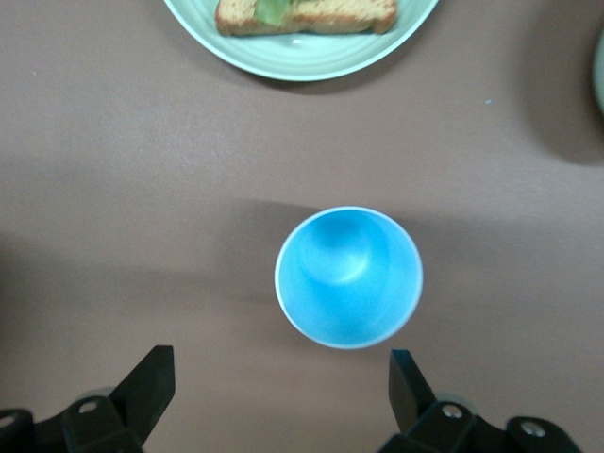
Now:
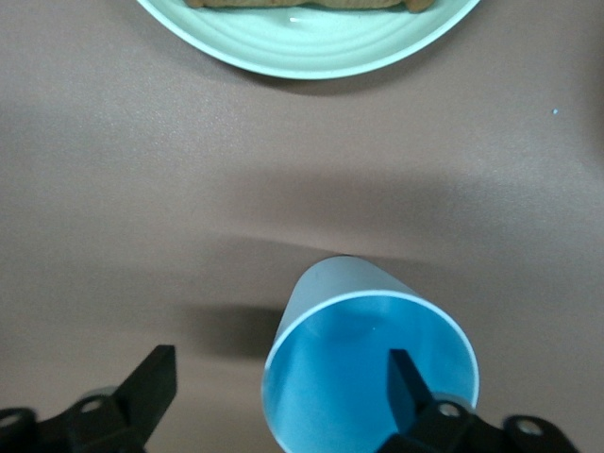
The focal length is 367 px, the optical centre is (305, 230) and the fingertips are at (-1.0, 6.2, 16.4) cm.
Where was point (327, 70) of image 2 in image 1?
[318, 74]
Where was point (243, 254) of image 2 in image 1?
[257, 215]
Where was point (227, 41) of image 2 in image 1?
[248, 57]
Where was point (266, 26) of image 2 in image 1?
[275, 47]
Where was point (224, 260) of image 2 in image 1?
[243, 224]
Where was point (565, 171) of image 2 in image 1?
[500, 146]
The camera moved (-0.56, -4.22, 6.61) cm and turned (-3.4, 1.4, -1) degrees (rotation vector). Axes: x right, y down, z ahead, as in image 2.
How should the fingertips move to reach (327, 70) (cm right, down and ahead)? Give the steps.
Same point in image 1: (318, 74)
Lens distortion: small
Without the rotation = (318, 74) rotated by (3.4, -1.4, 1) degrees = (312, 48)
Disparity in y = 48 - 70 = -22 px
Pixels from centre = 48 - 230 = -182 px
Depth = (focal length × move down - pixels from centre × move ahead) / disparity = (367 × (-4.22) - (-182) × 6.61) / (-22) = (-1548.74 - (-1203.02)) / (-22) = -345.72 / (-22) = 15.7 cm
Right of the camera = (x - centre x) × depth / focal length = (327 - 305) × 15.7 / 367 = 0.9 cm
Down from the camera = (y - centre y) × depth / focal length = (70 - 230) × 15.7 / 367 = -6.8 cm
From the fingertips = (right, down, depth) - fingertips = (0.9, -6.8, 15.7) - (-1.0, 6.2, 16.4) = (1.9, -13.0, -0.7) cm
Would closing now pinch that exact spot? no
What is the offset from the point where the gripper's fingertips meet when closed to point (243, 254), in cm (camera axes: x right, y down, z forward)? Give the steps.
Same point in image 1: (257, 215)
Lens distortion: small
Without the rotation = (257, 215) rotated by (3.4, -1.4, 1) degrees = (248, 192)
Disparity in y = 192 - 254 = -62 px
Pixels from centre = 192 - 230 = -38 px
Depth = (focal length × move down - pixels from centre × move ahead) / disparity = (367 × (-4.22) - (-38) × 6.61) / (-62) = (-1548.74 - (-251.18)) / (-62) = -1297.56 / (-62) = 20.9 cm
Right of the camera = (x - centre x) × depth / focal length = (243 - 305) × 20.9 / 367 = -3.5 cm
Down from the camera = (y - centre y) × depth / focal length = (254 - 230) × 20.9 / 367 = 1.4 cm
From the fingertips = (right, down, depth) - fingertips = (-3.5, 1.4, 20.9) - (-1.0, 6.2, 16.4) = (-2.5, -4.8, 4.5) cm
Would closing now pinch that exact spot? no
